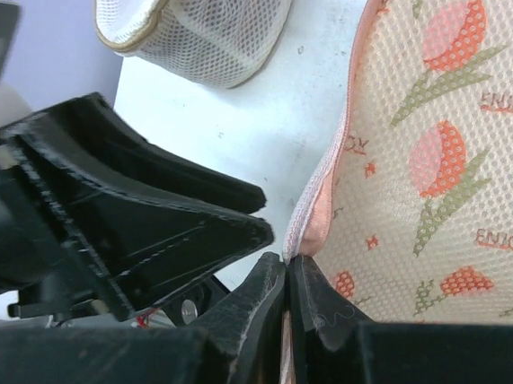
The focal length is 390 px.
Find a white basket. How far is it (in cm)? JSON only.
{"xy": [203, 37], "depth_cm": 31.7}
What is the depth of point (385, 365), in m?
0.033
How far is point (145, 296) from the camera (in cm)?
19.1
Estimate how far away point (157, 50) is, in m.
0.323
